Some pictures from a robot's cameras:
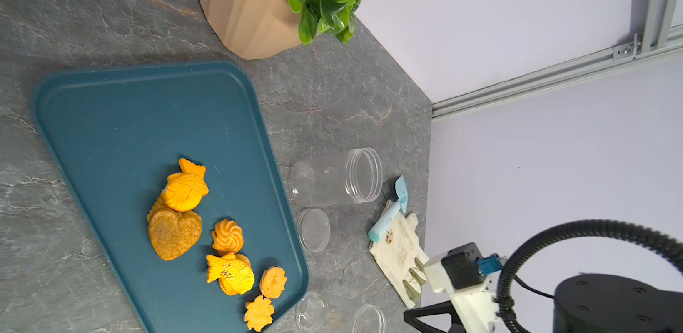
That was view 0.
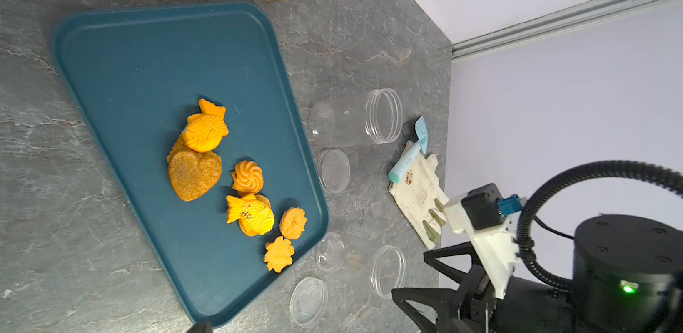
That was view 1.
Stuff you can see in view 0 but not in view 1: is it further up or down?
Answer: up
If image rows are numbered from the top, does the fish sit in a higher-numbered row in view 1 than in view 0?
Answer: no
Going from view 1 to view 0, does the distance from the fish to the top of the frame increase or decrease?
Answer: increase
